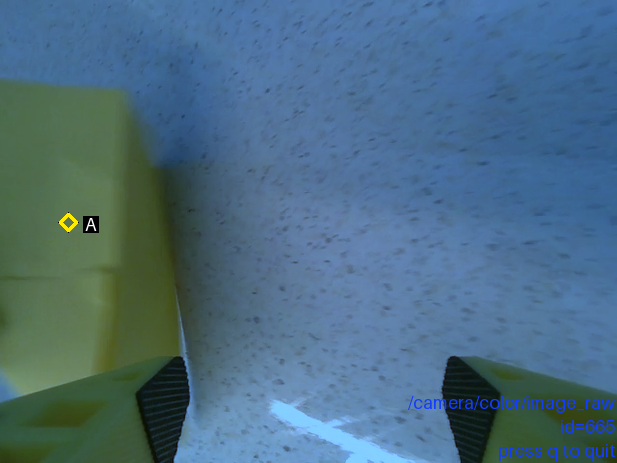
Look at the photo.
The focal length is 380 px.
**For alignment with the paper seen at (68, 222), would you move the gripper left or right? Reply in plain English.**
Left.

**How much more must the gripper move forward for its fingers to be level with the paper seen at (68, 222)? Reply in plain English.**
The paper seen at (68, 222): 3.6 inches.

